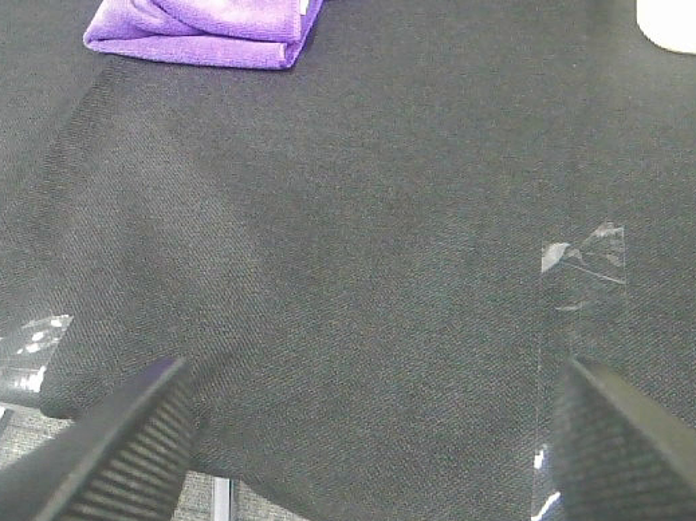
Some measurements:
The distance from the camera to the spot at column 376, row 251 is 389mm.
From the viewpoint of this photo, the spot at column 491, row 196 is 400mm away.
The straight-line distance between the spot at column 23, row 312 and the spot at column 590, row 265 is 320mm.
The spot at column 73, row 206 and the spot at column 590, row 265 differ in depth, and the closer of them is the spot at column 590, row 265.
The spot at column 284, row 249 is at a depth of 396mm.
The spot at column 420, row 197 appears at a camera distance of 406mm.
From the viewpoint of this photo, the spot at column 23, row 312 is 393mm away.
